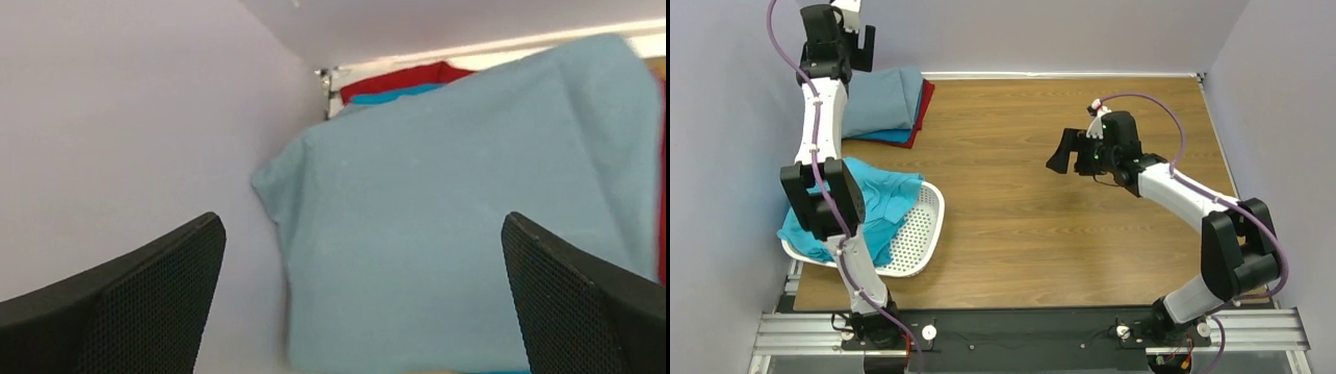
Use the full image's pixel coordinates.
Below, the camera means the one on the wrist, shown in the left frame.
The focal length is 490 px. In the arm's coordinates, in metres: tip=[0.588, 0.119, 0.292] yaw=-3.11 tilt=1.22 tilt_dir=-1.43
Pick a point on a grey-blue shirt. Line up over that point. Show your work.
Grey-blue shirt: pixel (465, 230)
Going straight down, the gripper lands at: (466, 283)
Error right in the image ≈ 0.002 m
Error up in the image ≈ 0.036 m
Image right, in the arm's axes = (cos(yaw), sin(yaw)) = (cos(-3.11), sin(-3.11)) = (-1.000, -0.032)
Image up, in the arm's axes = (-sin(yaw), cos(yaw)) = (0.032, -1.000)
Move = error right × image right + error up × image up = 0.002 × (-1.000, -0.032) + 0.036 × (0.032, -1.000) = (-0.001, -0.036) m
New position = tip + move = (0.588, 0.119) + (-0.001, -0.036) = (0.587, 0.083) m
Length of the move = √((-0.001)² + (-0.036)²) = 0.036 m
Lined up before the move (within 0.02 m)? 0.036 ≥ 0.02, so no
